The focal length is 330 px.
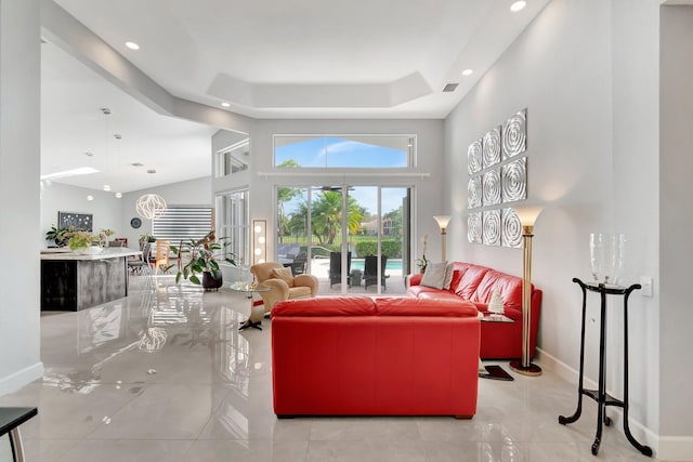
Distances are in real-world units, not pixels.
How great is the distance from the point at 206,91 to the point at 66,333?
3.99 meters

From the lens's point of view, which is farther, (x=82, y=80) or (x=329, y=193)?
(x=329, y=193)

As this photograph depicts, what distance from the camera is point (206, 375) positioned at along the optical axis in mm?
2988

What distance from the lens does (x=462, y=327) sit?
220 centimetres

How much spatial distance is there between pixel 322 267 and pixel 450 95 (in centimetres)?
392

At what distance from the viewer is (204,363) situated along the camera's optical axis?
328 centimetres

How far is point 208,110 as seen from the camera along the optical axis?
6.02 meters

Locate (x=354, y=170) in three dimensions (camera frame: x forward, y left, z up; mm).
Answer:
(6516, -162, 1211)

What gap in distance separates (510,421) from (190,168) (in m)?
11.0

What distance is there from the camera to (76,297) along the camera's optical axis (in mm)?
5281

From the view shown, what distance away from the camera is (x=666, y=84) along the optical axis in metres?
1.94

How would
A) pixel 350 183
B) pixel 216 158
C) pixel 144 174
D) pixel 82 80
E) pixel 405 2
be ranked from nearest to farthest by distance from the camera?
pixel 405 2 → pixel 82 80 → pixel 350 183 → pixel 216 158 → pixel 144 174

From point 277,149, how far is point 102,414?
5.24 meters

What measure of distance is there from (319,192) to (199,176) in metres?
7.59

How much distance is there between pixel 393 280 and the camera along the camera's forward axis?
6.64 m

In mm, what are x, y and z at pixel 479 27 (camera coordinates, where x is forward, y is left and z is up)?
(3707, -1507, 2313)

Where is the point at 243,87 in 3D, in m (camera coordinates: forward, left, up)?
(5.63, 1.79, 2.49)

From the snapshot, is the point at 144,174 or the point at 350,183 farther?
the point at 144,174

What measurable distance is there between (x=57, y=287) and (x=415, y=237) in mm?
6259

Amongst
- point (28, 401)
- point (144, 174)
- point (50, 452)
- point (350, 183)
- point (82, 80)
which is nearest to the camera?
point (50, 452)

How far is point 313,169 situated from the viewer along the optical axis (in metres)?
6.55

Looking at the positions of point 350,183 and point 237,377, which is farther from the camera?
point 350,183

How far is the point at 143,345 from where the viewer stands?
376 cm
